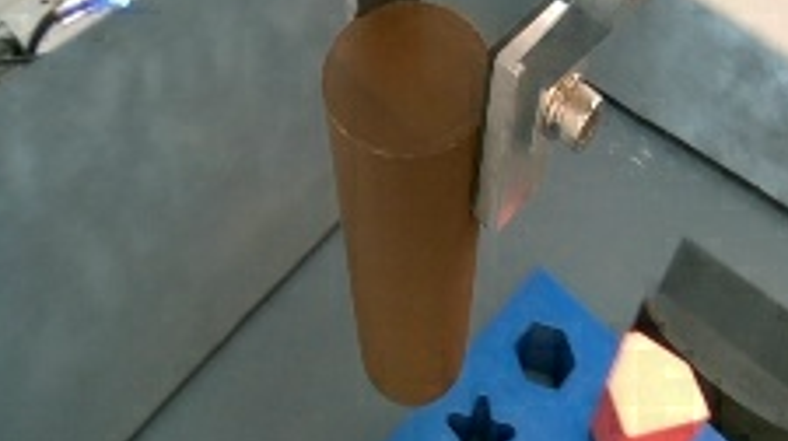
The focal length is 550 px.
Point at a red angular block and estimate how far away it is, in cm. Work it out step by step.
Pixel: (653, 407)
Edge pixels: (605, 397), (694, 429)
Apparent size = √((694 - 605)² + (429 - 397)²) = 95 px
True size ≈ 5.2 cm
Distance from the camera = focal length · true size / apparent size = 550 · 5.2 / 95 = 30.1 cm
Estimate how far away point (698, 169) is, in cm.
55.3
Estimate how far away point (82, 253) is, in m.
0.396
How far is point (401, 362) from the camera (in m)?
0.181
